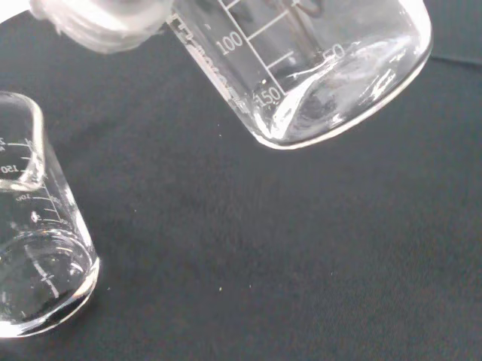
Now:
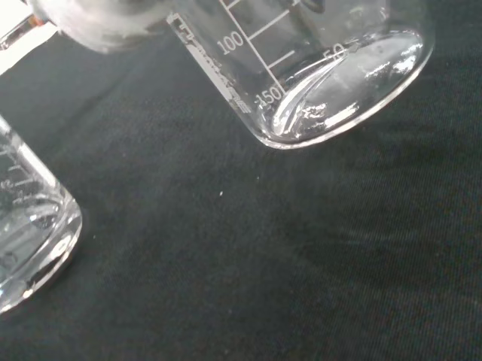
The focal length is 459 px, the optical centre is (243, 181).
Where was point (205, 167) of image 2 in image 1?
[207, 255]
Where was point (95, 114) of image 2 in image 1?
[103, 146]
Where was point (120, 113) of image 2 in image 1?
[129, 157]
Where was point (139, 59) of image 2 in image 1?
[147, 97]
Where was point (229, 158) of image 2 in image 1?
[226, 255]
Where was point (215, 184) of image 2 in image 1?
[214, 277]
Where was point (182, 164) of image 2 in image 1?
[187, 244]
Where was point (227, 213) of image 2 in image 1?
[222, 309]
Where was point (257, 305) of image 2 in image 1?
out of view
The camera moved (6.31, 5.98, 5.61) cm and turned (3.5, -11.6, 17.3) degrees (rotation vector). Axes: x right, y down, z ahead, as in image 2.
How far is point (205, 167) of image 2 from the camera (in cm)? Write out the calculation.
Match in image 1: (207, 255)
Lens distortion: small
Without the rotation = (207, 255) rotated by (-3.5, 11.6, -17.3) degrees = (328, 278)
Shift in x = 328 - 205 = 123 px
Pixels from centre = 328 - 243 = 85 px
Depth = (focal length × move right - pixels from centre × move ahead) / shift = (459 × 6.31 - 85 × 5.61) / 123 = (2896.29 - 476.85) / 123 = 2419.44 / 123 = 19.7 cm
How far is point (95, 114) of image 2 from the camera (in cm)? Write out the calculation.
Match in image 1: (103, 146)
Lens distortion: small
Without the rotation = (103, 146) rotated by (-3.5, 11.6, -17.3) degrees = (199, 202)
Shift in x = 199 - 95 = 104 px
Pixels from centre = 199 - 243 = -44 px
Depth = (focal length × move right - pixels from centre × move ahead) / shift = (459 × 6.31 - (-44) × 5.61) / 104 = (2896.29 - (-246.84)) / 104 = 3143.13 / 104 = 30.2 cm
